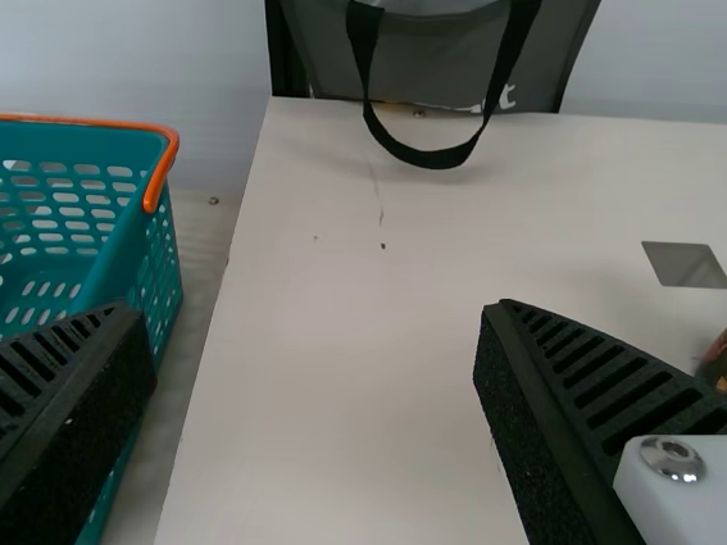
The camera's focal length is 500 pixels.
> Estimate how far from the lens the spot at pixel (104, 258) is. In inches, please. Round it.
13 inches
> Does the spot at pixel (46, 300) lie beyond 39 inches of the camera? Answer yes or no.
no
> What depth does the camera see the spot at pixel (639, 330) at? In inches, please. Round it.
15 inches
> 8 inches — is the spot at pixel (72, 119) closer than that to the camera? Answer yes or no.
no
